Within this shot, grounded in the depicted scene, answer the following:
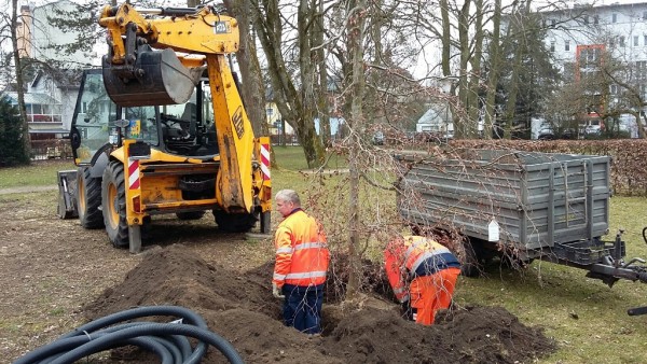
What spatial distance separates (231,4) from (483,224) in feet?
42.7

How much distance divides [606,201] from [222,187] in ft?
16.6

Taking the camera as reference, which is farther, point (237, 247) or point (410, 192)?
point (237, 247)

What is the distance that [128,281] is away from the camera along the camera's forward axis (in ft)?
22.9

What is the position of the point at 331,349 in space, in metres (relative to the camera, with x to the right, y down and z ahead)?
(0.06, 1.19, 4.83)

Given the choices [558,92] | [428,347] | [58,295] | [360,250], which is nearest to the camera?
[428,347]

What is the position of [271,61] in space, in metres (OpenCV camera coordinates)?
(-1.90, -4.37, 24.66)

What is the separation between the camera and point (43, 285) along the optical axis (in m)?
7.91

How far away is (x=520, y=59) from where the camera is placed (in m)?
32.3

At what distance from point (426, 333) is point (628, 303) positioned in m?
3.04

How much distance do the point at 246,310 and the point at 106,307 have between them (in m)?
2.01

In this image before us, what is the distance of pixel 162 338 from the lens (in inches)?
176

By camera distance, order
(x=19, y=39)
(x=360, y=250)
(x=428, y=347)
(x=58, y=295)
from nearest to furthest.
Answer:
(x=428, y=347)
(x=360, y=250)
(x=58, y=295)
(x=19, y=39)

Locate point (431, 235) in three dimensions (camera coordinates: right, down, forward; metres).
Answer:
(0.93, 0.46, 5.80)

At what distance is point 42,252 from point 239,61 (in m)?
10.8

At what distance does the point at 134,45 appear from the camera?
8117mm

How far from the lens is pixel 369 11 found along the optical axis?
5.83 m

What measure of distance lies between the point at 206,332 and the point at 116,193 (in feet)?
19.6

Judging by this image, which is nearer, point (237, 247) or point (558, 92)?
point (237, 247)

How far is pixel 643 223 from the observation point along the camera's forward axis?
1226 cm

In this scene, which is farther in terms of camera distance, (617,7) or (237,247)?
(617,7)

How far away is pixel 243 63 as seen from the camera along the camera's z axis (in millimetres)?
19594

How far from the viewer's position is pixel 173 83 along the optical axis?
8.20 m
